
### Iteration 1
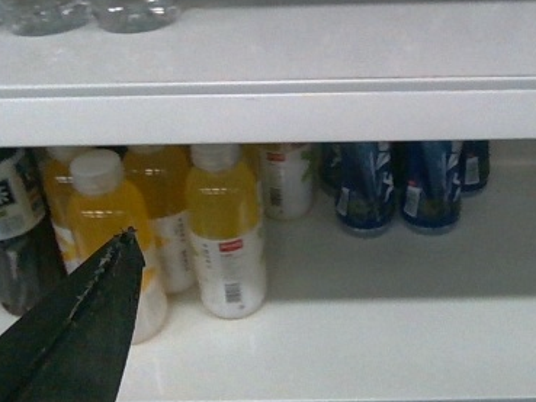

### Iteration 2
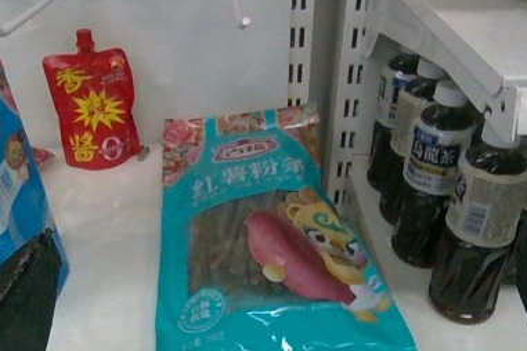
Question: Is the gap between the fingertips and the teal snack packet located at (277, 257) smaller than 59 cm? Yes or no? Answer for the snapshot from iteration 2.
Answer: yes

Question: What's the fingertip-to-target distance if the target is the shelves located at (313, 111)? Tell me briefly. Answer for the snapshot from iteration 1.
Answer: I'd put it at 23.7 cm.

